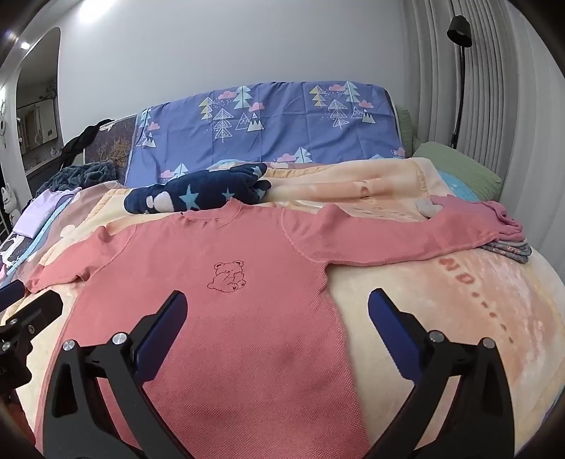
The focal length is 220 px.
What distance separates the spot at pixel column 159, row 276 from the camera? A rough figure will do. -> The depth is 28 centimetres.
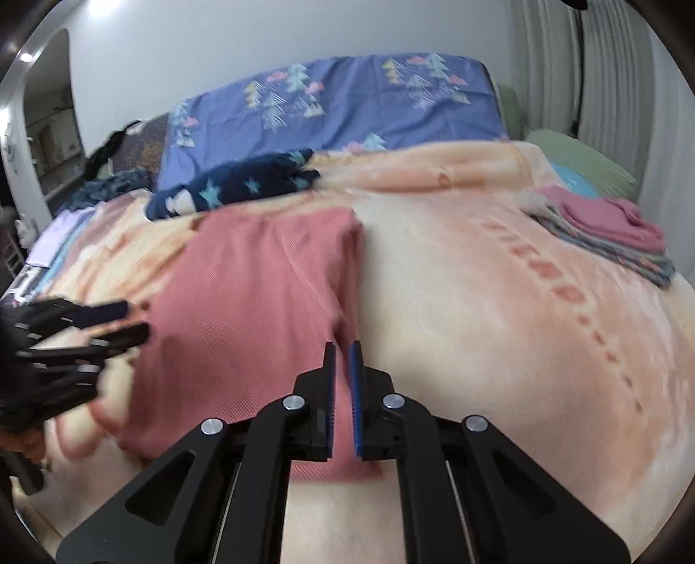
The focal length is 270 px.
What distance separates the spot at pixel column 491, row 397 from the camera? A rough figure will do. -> The depth is 13 centimetres.
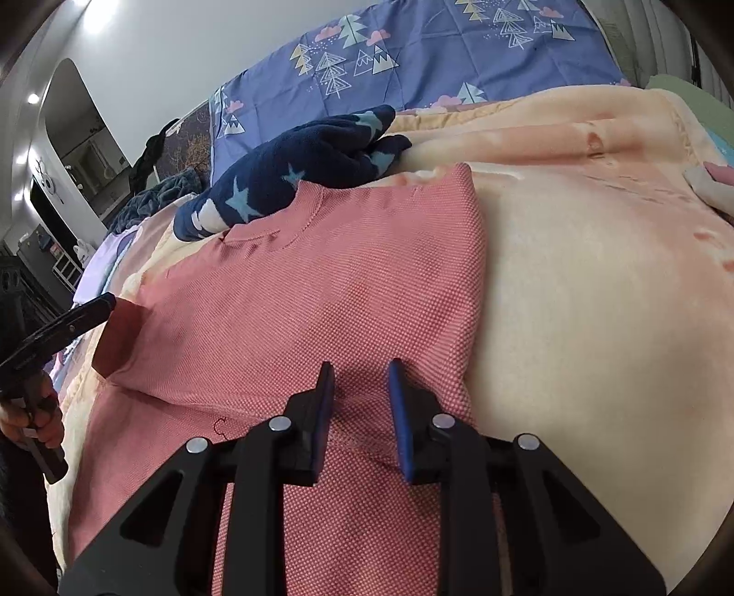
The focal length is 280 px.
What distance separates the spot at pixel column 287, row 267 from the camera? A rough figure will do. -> The depth is 19 centimetres.
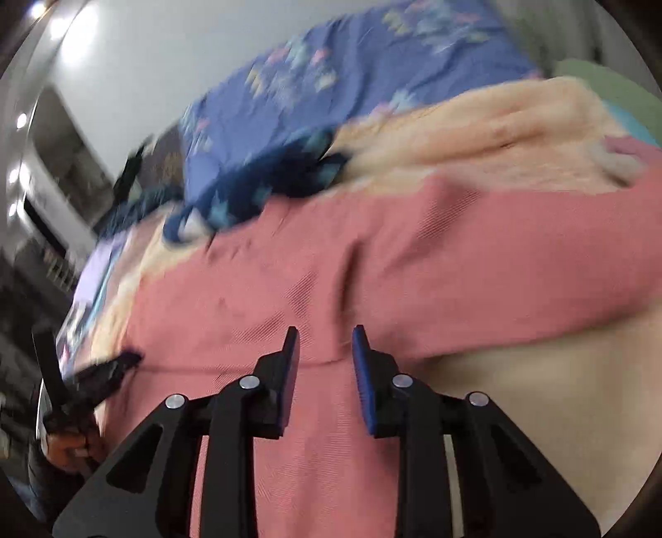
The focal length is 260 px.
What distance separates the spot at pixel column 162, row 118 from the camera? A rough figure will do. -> The depth is 100 centimetres.
